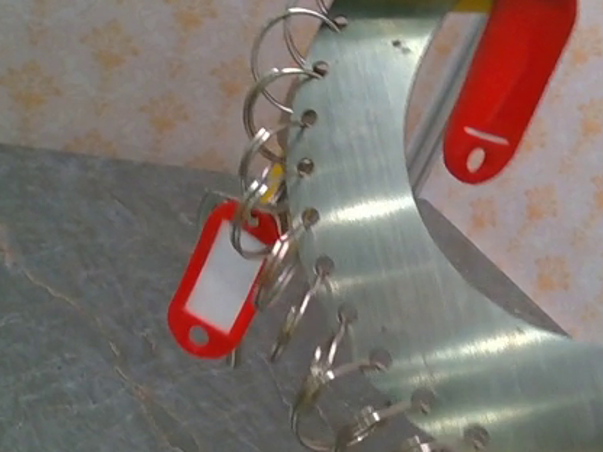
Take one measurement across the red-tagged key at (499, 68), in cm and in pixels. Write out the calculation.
Physical size ≈ 1.8 cm
Endpoints: (472, 58), (545, 86)
Apparent size = √((545 - 472)² + (86 - 58)²) = 78 px
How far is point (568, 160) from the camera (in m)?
0.71
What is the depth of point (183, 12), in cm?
60.5
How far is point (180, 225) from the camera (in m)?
0.55
